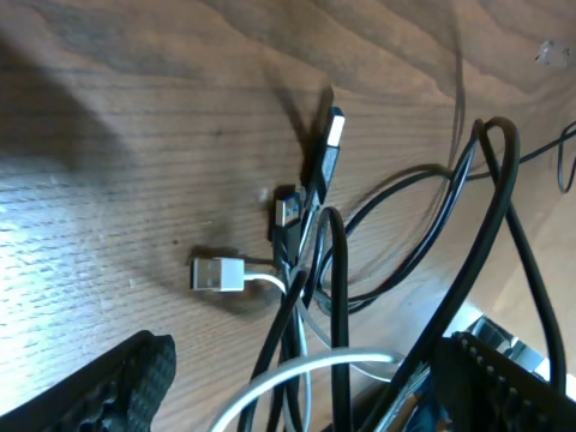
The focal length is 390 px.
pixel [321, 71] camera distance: 5.8 inches
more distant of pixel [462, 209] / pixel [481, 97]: pixel [462, 209]
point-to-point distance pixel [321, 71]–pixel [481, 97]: 6.3 inches
